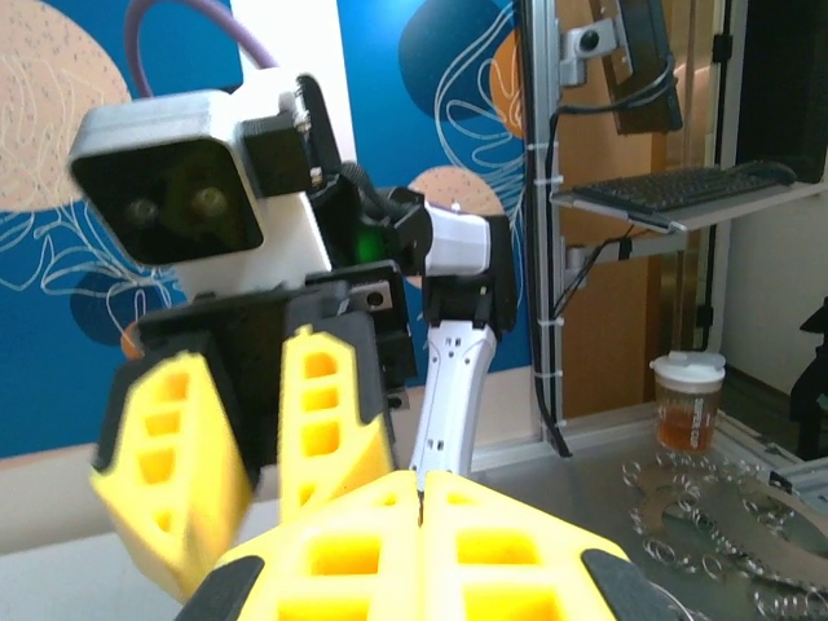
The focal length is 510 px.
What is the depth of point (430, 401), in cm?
49.2
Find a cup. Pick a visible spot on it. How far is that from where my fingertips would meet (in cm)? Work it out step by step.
Where the fingertips would meet: pixel (423, 499), depth ≈ 9.4 cm
Cup: pixel (688, 375), depth ≈ 70.7 cm
Forward = object depth - fingertip depth = 70.7 - 9.4 = 61.3 cm
Right of the fingertips ≈ 38.2 cm
Down from the fingertips ≈ 5.8 cm
Distance = sqrt(forward^2 + right^2 + down^2) = sqrt(61.3^2 + 38.2^2 + 5.8^2) = 72.5 cm
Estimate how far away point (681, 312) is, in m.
1.03
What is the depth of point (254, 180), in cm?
14.3
